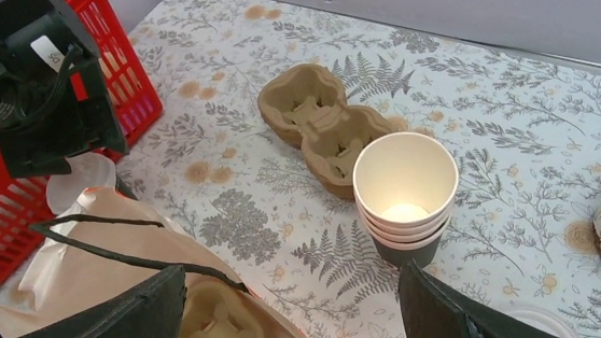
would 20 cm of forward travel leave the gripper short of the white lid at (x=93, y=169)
Yes
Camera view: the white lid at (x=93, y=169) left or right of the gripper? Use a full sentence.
To center on the white lid at (x=93, y=169), the arm must translate left.
